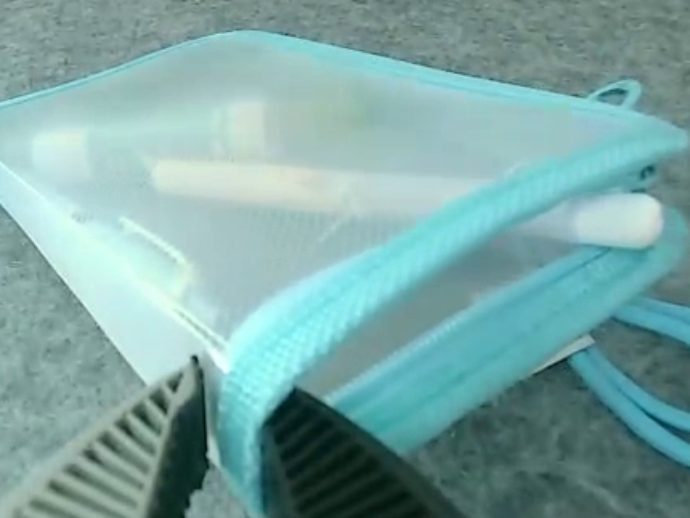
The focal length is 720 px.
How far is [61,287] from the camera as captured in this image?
0.234 meters

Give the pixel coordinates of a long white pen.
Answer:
[257, 183]

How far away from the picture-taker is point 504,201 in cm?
13.7

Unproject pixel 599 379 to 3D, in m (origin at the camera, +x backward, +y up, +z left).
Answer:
(-0.207, -0.033, -0.070)

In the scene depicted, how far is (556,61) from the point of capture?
0.300 metres

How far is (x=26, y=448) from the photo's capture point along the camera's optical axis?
198mm

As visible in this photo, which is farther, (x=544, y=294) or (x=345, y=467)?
(x=544, y=294)

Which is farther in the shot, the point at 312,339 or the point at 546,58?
the point at 546,58

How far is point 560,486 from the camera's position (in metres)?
0.195

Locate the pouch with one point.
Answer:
[448,132]

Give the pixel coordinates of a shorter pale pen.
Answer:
[64,154]

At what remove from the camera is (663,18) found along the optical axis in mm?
314

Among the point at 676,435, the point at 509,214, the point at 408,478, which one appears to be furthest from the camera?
the point at 676,435

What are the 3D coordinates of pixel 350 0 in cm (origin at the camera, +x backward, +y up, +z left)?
(-32.7, 11.6, -0.2)

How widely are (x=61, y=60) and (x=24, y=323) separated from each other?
0.453 feet

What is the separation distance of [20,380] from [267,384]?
5.14 inches

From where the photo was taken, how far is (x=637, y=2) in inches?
12.59

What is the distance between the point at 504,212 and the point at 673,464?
4.22 inches

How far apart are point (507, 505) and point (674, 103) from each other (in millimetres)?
175

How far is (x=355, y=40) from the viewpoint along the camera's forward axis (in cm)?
31.2
